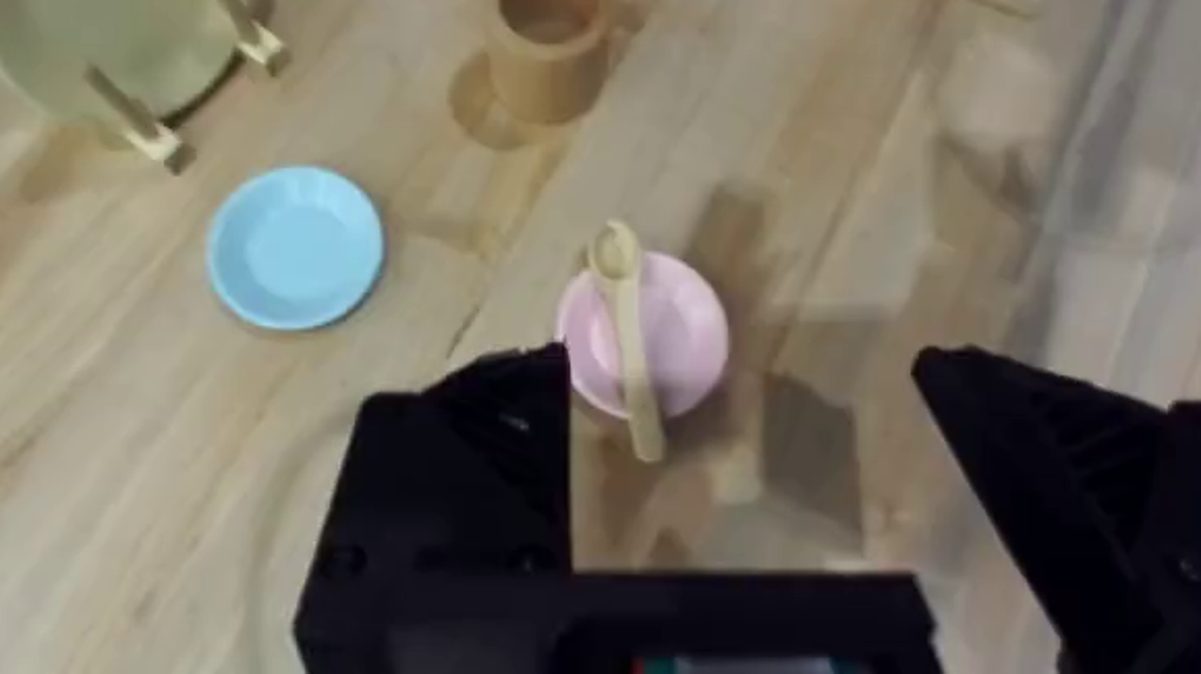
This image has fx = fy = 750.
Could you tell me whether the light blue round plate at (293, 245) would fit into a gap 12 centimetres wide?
Yep.
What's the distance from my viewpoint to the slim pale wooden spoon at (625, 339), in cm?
Around 34.3 centimetres.
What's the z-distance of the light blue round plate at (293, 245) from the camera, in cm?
Around 35.4 centimetres.
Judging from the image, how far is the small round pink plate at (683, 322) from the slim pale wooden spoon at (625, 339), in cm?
Around 3.0 centimetres.
